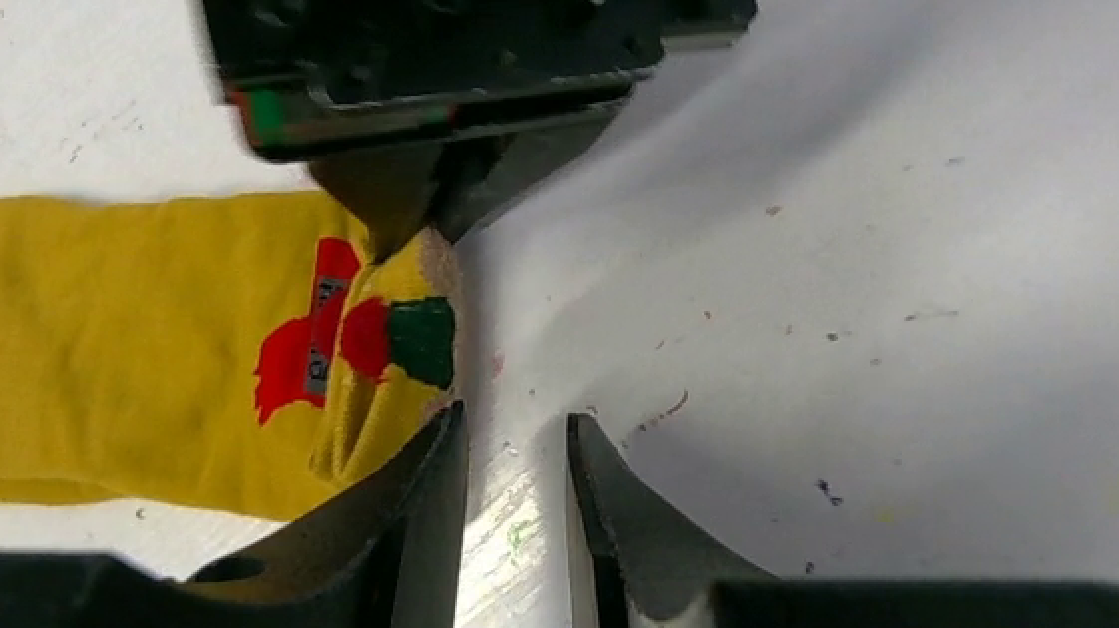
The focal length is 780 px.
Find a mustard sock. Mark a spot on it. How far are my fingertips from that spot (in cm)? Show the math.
Where the fingertips would meet: at (516, 429), depth: about 14.9 cm
Mustard sock: at (198, 351), depth: about 19.9 cm
Ahead = object depth - fingertip depth = 19.9 - 14.9 = 5.0 cm
Right of the fingertips: about -8.4 cm
Down from the fingertips: about -1.4 cm
Total distance = sqrt(ahead^2 + right^2 + down^2) = sqrt(5.0^2 + (-8.4)^2 + (-1.4)^2) = 9.9 cm
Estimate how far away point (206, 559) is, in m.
0.199
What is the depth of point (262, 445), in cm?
18.9
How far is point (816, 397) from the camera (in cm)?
16.9
